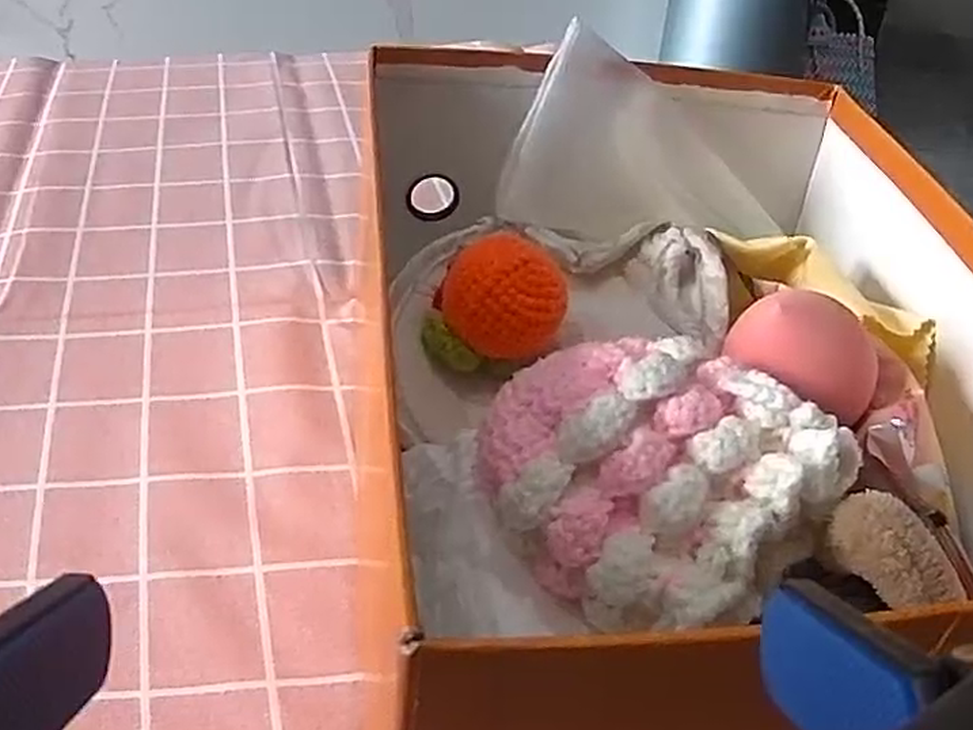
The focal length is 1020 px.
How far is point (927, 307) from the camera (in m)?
0.356
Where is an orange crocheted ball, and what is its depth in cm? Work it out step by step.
Position in the image: (505, 297)
Edges: (447, 268), (561, 325)
Span in the image = √((561 − 447)² + (325 − 268)²) = 127 px
Actual span ≈ 4.2 cm
Depth = focal length × actual span / span in the image = 1020 × 4.2 / 127 = 33.7 cm
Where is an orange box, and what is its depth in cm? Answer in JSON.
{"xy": [593, 722], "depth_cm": 18.3}
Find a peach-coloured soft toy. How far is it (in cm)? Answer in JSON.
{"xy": [804, 349], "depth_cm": 30.2}
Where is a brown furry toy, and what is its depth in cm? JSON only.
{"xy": [899, 552], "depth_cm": 23.3}
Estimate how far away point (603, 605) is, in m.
0.242
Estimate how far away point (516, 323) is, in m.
0.334
